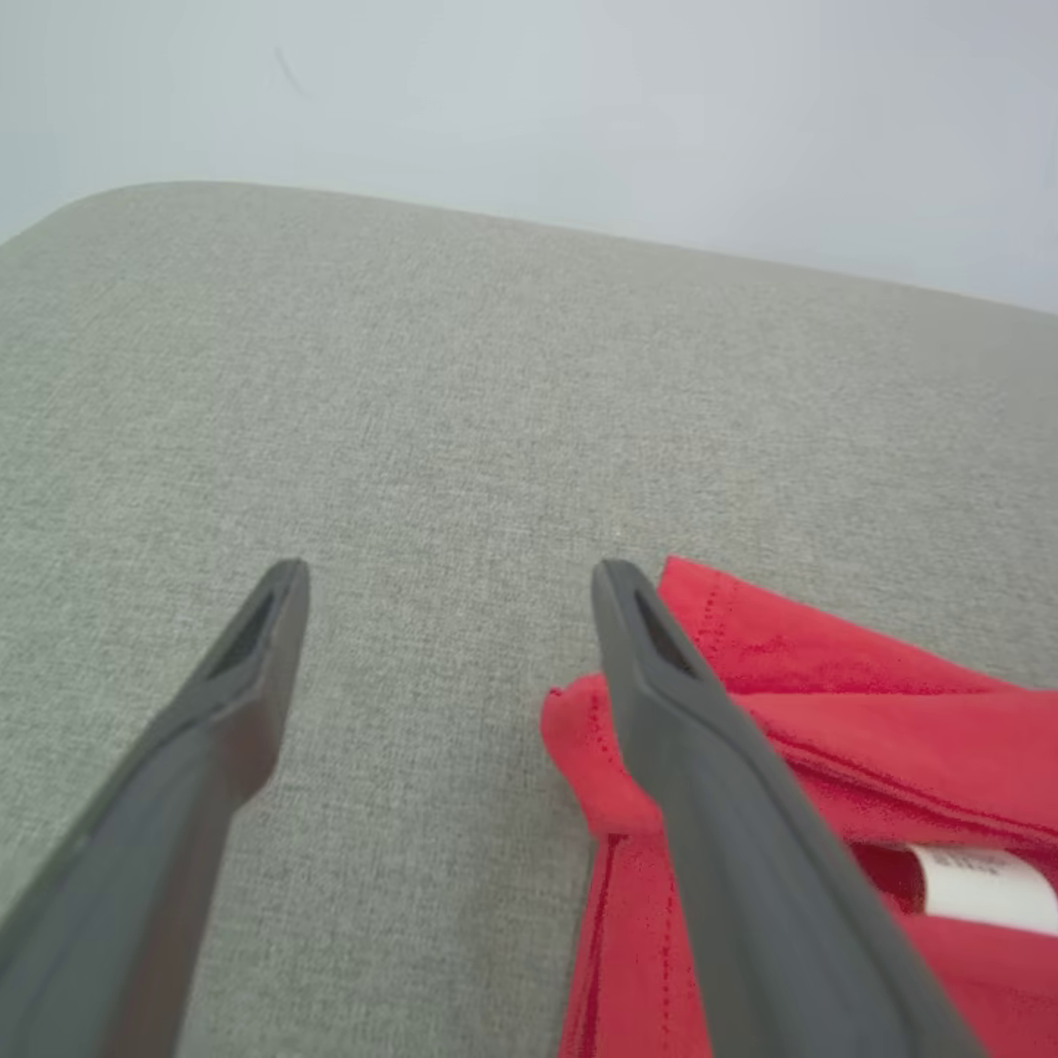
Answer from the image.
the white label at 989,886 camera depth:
13 cm.
